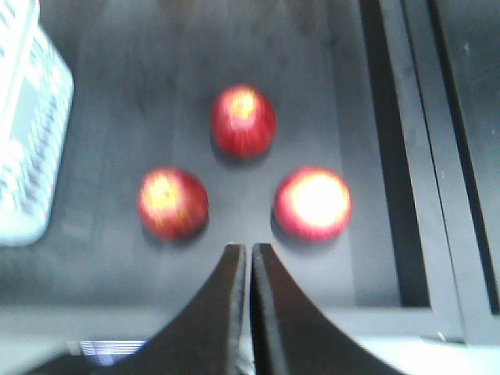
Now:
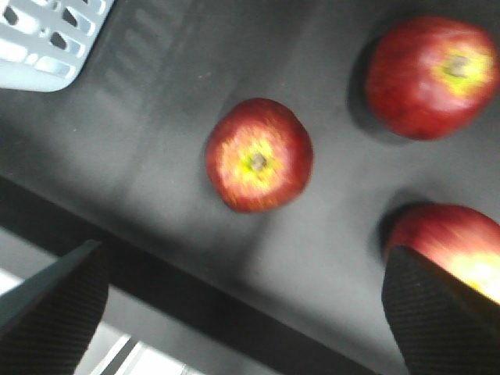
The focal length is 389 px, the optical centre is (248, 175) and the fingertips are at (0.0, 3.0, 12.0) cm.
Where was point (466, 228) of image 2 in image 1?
[299, 177]
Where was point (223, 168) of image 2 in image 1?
[146, 208]
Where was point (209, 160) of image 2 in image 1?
[138, 211]
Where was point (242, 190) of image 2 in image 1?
[162, 213]
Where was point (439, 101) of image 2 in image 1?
[241, 125]
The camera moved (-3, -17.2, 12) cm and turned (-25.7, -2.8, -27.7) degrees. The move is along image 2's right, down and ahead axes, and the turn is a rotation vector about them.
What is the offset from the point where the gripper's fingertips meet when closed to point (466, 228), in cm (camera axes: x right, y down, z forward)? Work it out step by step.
Match in image 1: (299, 177)
Lens distortion: small
With the camera's turn undone = (299, 177) rotated by (25.7, 2.8, 27.7) degrees = (361, 30)
Disparity in y = 30 - 228 = -198 px
Pixels from centre = 30 - 175 = -145 px
Depth = (focal length * move down - pixels from centre * move ahead) / disparity = (389 * (-17.2) - (-145) * 12) / (-198) = (-6690.8 - (-1740)) / (-198) = -4950.8 / (-198) = 25.0 cm
Right of the camera: about 13.8 cm
Down from the camera: about 3.4 cm
Offset = (right, down, depth) - fingertips = (13.8, 3.4, 25.0) - (0.0, 3.0, 12.0) = (13.8, 0.4, 13.0) cm
Is that point where the fingertips would close? no
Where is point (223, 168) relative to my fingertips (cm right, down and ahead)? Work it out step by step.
Match in image 1: (146, 208)
Lens distortion: small
With the camera's turn undone = (146, 208) rotated by (25.7, 2.8, 27.7) degrees = (198, -18)
Disparity in y = -18 - 168 = -186 px
Pixels from centre = -18 - 175 = -193 px
Depth = (focal length * move down - pixels from centre * move ahead) / disparity = (389 * (-17.2) - (-193) * 12) / (-186) = (-6690.8 - (-2316)) / (-186) = -4374.8 / (-186) = 23.5 cm
Right of the camera = (x - centre x) * depth / focal length = (223 - 248) * 23.5 / 389 = -1.5 cm
Down from the camera = (y - centre y) * depth / focal length = (168 - 175) * 23.5 / 389 = -0.4 cm
Offset = (right, down, depth) - fingertips = (-1.5, -0.4, 23.5) - (0.0, 3.0, 12.0) = (-1.5, -3.4, 11.5) cm
Is that point where the fingertips would close? no
